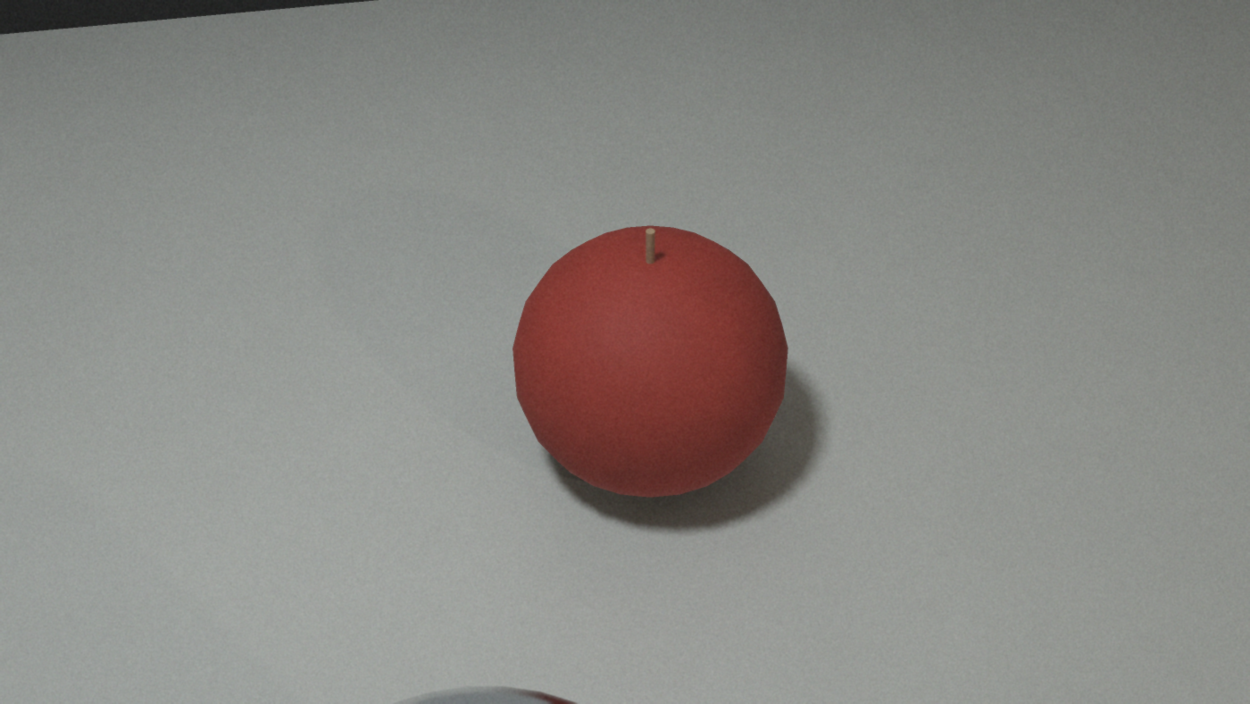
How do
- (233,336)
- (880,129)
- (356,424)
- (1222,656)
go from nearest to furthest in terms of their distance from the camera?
1. (1222,656)
2. (356,424)
3. (233,336)
4. (880,129)

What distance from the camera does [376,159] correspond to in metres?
0.56

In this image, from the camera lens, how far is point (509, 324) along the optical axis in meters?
0.48

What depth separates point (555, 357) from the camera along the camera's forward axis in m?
0.38

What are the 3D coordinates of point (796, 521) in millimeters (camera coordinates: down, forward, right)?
(49, 415, 50)

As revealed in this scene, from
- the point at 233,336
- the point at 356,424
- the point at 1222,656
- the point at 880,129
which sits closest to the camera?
the point at 1222,656

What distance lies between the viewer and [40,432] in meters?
0.45

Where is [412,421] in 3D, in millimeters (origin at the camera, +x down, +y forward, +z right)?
(22, 447, -67)

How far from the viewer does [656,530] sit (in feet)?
1.35

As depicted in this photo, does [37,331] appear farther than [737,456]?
Yes

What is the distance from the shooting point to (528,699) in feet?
0.79

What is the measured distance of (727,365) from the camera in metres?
0.38

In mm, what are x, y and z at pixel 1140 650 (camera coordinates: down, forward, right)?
(80, 379, 137)

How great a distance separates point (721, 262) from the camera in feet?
1.29

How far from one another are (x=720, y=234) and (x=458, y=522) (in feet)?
0.53

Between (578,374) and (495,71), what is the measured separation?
0.26 metres

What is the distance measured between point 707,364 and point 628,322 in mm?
24

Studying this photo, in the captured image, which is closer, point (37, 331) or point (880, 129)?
point (37, 331)

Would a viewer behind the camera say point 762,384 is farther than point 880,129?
No

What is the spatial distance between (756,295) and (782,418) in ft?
0.21

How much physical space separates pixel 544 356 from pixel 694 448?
0.05 metres

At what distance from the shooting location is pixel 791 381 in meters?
0.46

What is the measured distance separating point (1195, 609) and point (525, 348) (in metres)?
0.20
